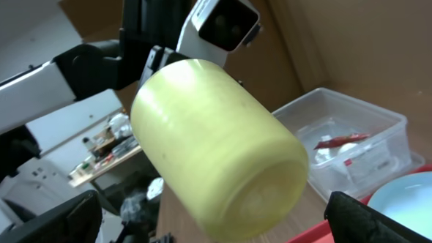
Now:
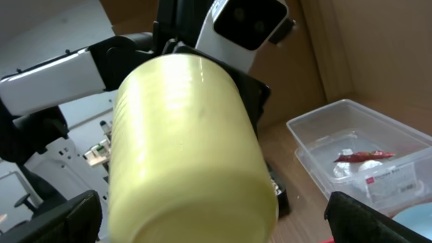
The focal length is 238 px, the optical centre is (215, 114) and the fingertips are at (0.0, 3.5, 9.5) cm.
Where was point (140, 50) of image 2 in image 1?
[108, 57]
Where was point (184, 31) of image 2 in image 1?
[150, 36]
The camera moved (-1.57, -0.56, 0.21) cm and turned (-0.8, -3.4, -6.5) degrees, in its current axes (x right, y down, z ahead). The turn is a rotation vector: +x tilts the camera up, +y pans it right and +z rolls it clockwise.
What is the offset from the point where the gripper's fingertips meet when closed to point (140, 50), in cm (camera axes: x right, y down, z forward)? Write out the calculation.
Same point in image 1: (108, 57)
Lens distortion: small
With the camera's turn undone = (108, 57) rotated by (0.8, 3.4, 6.5) degrees = (131, 44)
Disparity in x = 131 − 140 = -9 px, too small to triangulate
Depth by eye ≈ 26.2 cm
Right of the camera = (x − centre x) × depth / focal length = (140 − 215) × 26.2 / 238 = -8.3 cm
Down from the camera = (y − centre y) × depth / focal length = (50 − 114) × 26.2 / 238 = -7.0 cm
From the fingertips = (right, down, depth) − fingertips = (-8.3, -7.0, 26.2) − (0.0, 3.5, 9.5) = (-8.3, -10.5, 16.7) cm
Between the fingers? no
